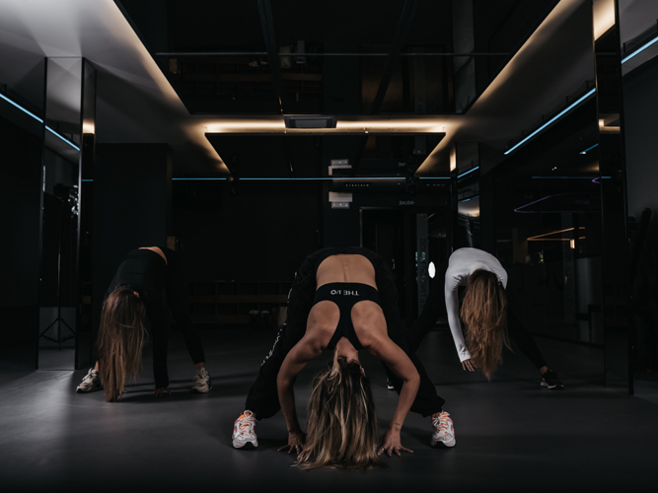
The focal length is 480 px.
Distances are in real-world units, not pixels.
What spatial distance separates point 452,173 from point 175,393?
236 inches

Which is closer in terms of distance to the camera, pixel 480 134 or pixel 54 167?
pixel 54 167

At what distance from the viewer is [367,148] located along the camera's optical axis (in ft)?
26.3

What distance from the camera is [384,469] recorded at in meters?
1.98

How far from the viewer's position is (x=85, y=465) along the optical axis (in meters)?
2.00

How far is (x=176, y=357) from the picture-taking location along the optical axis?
554 cm

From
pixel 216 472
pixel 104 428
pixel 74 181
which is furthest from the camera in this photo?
pixel 74 181

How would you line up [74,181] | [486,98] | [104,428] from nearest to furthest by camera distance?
1. [104,428]
2. [74,181]
3. [486,98]

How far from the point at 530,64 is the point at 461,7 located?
0.94 meters

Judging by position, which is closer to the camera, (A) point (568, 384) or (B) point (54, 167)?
(A) point (568, 384)

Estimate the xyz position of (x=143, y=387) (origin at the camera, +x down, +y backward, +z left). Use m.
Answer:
(1.12, -3.79, 1.47)

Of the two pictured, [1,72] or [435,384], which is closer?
[435,384]

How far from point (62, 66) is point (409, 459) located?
501cm

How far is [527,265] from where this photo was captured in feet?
27.3

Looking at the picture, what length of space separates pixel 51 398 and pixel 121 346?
803 mm

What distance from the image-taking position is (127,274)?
3.23 metres

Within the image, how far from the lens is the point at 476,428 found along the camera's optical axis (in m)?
2.63

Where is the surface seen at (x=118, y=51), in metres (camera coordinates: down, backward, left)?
(-1.92, -4.73, 2.07)

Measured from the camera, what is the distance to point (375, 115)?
6379 mm

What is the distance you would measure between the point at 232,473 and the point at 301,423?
0.88m

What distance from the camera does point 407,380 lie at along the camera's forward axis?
211cm

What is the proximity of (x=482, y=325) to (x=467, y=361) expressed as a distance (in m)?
0.32

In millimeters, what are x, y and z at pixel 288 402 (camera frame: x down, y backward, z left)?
(680, -2095, 176)
